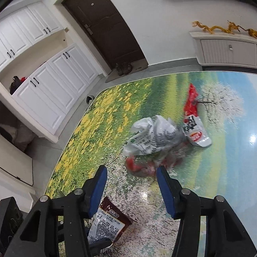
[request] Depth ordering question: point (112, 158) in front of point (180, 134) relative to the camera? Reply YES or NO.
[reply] NO
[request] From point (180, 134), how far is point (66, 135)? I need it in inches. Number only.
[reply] 60.9
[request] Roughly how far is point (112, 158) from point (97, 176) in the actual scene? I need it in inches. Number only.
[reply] 5.2
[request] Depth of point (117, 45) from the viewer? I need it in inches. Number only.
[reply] 69.7
